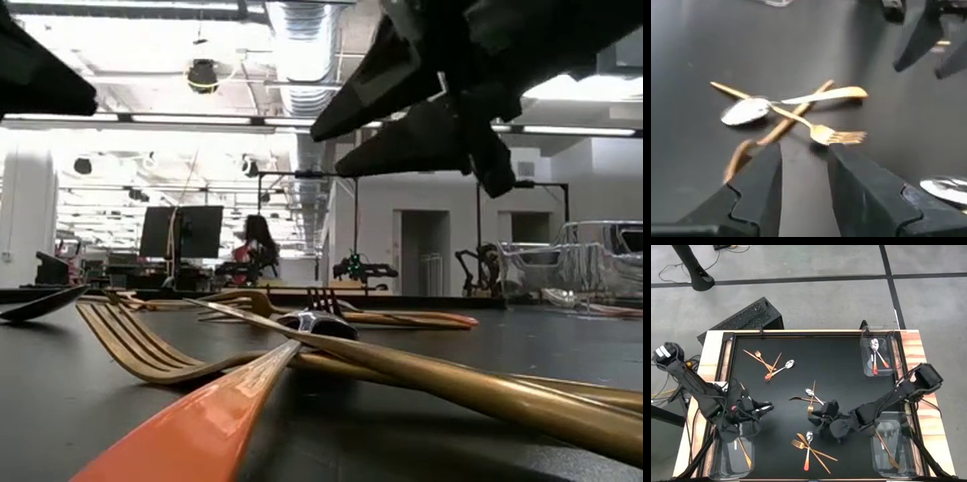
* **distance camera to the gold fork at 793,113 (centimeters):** 35
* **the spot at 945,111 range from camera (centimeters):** 41
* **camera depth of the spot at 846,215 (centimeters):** 9
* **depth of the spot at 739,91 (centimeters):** 37
